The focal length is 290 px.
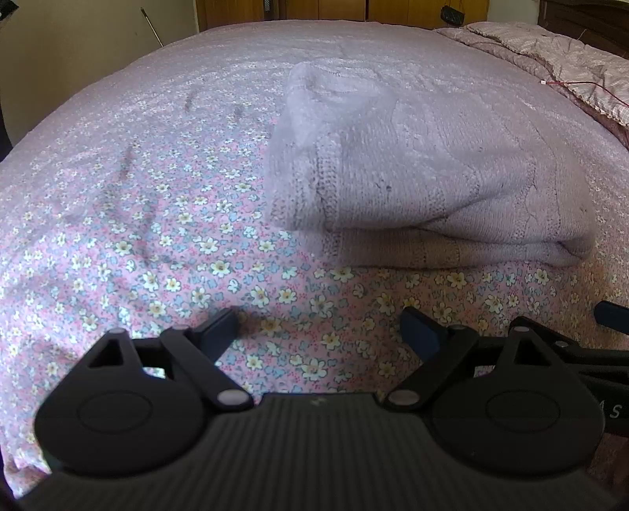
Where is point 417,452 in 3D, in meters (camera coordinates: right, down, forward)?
(0.018, 0.039, 0.042)

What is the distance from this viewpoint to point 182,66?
0.50 m

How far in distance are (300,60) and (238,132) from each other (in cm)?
30.6

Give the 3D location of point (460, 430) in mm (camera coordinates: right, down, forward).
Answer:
(29, 38, 45)

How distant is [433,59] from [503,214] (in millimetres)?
592

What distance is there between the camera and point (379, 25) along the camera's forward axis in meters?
1.05

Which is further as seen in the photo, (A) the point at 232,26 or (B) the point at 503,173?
(A) the point at 232,26

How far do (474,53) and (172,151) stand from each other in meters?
1.00

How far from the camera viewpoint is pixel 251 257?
15.7 cm

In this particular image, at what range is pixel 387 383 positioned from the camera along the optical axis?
0.11m

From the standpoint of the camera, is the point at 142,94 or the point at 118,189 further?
the point at 142,94

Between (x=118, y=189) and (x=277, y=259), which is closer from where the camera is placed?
(x=277, y=259)

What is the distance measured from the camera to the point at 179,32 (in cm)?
227.1

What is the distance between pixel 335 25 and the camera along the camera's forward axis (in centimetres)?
93.0

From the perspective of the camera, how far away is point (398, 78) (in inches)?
15.02

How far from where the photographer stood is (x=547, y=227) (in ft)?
0.42

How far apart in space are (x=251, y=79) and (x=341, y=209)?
0.34 meters
